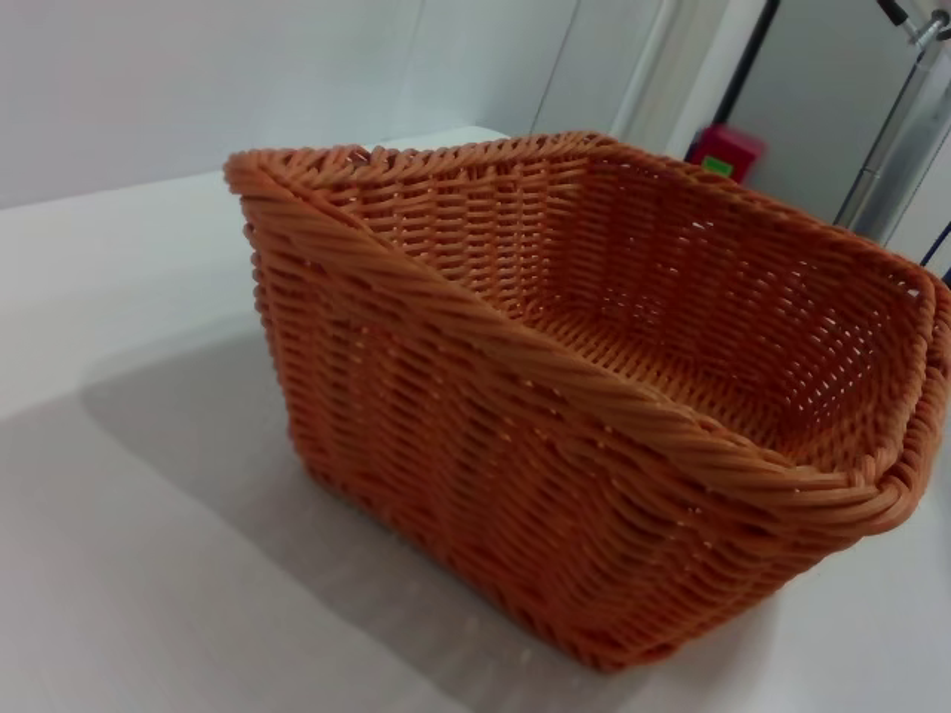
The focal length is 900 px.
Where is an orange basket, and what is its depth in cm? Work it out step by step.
Position in the image: (492, 446)
Endpoints: (251, 247), (897, 525)
Span in pixels = √((897 - 251)² + (525 - 247)²) = 703 px
True span ≈ 19.8 cm
Distance from the camera = focal length × true span / span in pixels = 900 × 19.8 / 703 = 25.3 cm
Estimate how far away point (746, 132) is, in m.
3.267
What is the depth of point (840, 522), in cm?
21.0
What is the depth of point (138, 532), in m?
0.295
